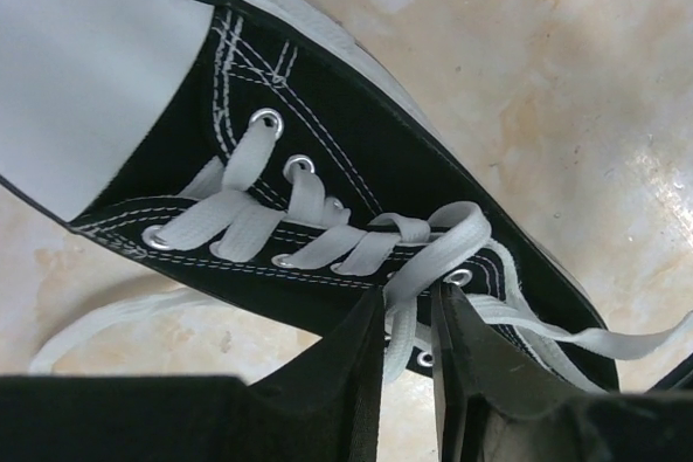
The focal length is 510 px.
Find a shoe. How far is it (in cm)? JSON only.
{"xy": [156, 95], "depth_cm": 12.2}
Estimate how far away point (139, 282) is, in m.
0.180
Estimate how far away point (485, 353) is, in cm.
9.4
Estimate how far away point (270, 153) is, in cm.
13.5
